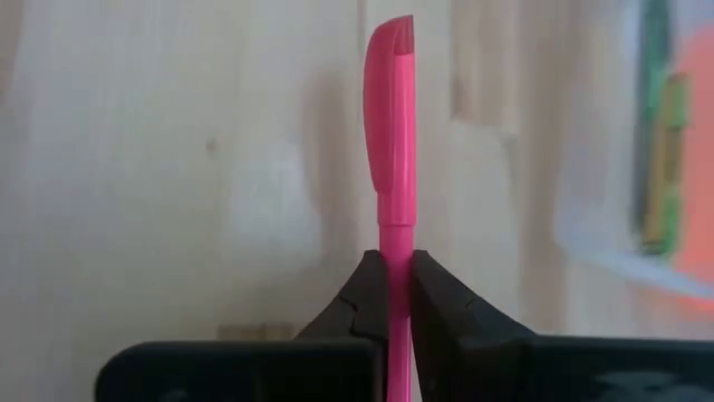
**Distance of the spot at (128, 338) from the lens?**
3.5 inches.

**which one closer to camera, the spot at (402, 286) or the spot at (320, 109)?**
The spot at (402, 286).

**How far is the spot at (109, 136) from me, looking through this camera?**
3.6 inches.

**Could you estimate how far the spot at (415, 332) is from the camera?**
3.2 inches.

**Camera distance of the spot at (145, 22)?**
3.9 inches.

**The spot at (170, 99) is how far from the camera?**
3.9 inches.

**How far is the spot at (320, 109) to the spot at (402, 286)?**
2.6 inches.

